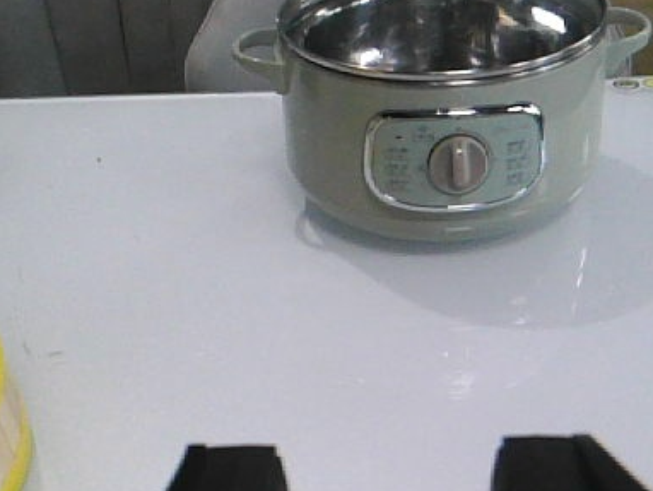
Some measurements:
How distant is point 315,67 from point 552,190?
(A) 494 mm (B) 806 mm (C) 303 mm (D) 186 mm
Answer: D
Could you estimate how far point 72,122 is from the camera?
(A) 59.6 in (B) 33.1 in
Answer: B
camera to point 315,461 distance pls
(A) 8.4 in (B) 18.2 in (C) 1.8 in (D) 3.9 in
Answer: B
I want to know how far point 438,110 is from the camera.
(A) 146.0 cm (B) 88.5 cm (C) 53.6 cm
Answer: C
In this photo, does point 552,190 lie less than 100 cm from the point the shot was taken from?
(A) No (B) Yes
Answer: B
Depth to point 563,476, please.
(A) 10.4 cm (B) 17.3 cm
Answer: A
